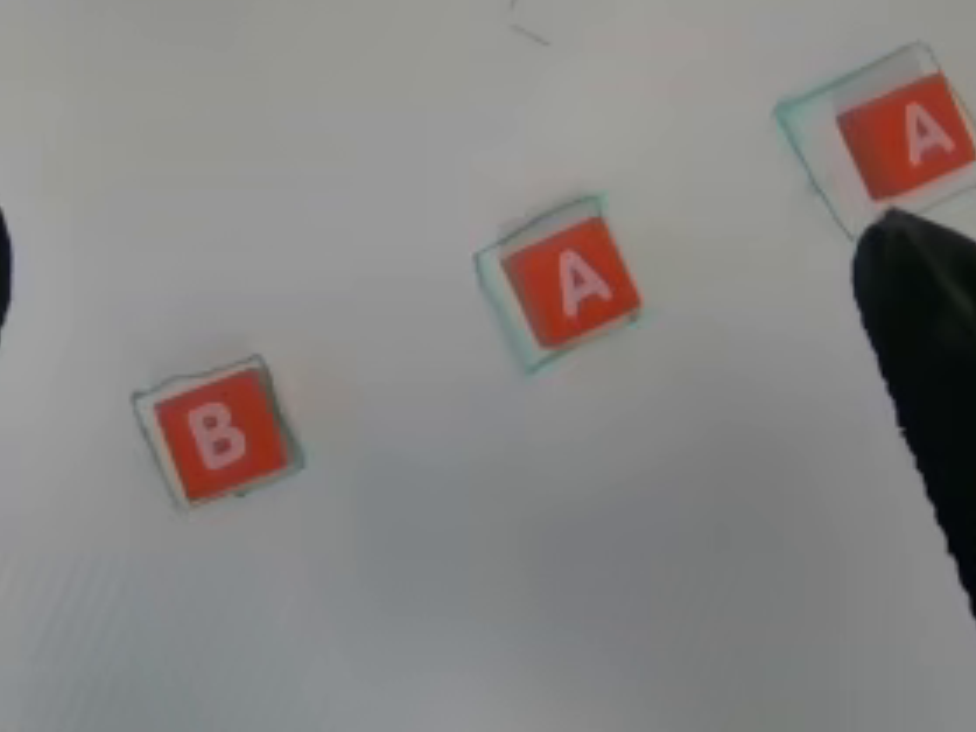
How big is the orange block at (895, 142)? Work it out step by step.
Physical size ≈ 3.3 cm
Edges: (854, 161), (959, 114)
Size in the image = √((959 − 854)² + (161 − 114)²) = 115 px
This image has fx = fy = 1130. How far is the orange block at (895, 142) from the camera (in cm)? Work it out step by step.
Distance = focal length × physical size ÷ size in the image = 1130 × 3.3 ÷ 115 = 32.4 cm
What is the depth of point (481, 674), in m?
0.331
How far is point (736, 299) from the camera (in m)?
0.346
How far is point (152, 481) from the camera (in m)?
0.326
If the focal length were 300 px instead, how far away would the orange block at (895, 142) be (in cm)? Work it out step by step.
Distance = focal length × physical size ÷ size in the image = 300 × 3.3 ÷ 115 = 8.6 cm
